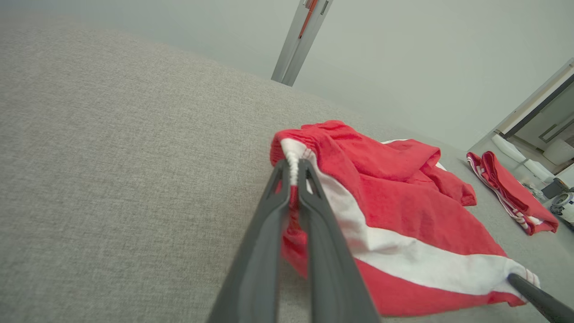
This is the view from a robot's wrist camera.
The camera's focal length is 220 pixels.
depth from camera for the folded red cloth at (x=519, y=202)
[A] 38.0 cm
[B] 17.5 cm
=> [A]
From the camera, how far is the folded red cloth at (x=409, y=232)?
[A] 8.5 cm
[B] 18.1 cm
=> [B]
